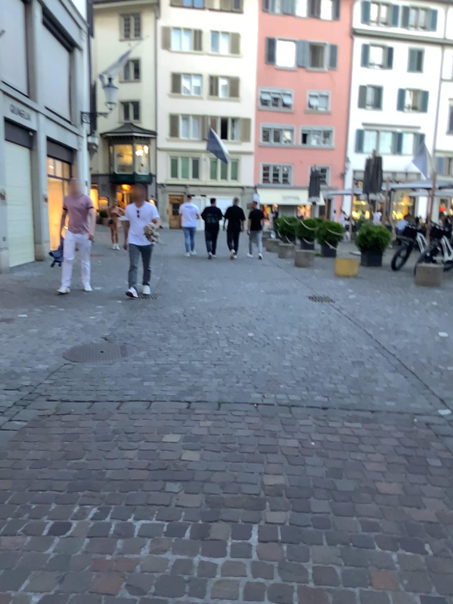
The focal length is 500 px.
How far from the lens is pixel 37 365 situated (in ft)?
14.0

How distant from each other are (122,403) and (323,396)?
1.41 metres

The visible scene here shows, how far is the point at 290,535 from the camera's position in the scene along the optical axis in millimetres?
1995

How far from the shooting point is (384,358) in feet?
14.8

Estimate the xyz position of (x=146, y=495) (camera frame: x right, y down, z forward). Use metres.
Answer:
(-0.36, 0.91, 2.28)

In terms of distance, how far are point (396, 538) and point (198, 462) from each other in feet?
3.34

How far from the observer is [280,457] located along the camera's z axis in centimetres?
264

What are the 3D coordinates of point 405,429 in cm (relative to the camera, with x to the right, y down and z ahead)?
(109, 81, 302)

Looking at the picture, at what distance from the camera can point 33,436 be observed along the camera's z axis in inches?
116

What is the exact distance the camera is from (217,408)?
3332 millimetres

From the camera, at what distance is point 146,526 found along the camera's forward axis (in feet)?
6.74

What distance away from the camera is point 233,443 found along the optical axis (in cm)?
280

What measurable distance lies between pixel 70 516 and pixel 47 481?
0.36 m

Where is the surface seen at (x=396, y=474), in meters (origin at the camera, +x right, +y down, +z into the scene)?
(0.85, 0.89, 2.49)

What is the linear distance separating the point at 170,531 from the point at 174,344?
9.55 ft

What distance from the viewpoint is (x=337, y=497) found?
2.26 m
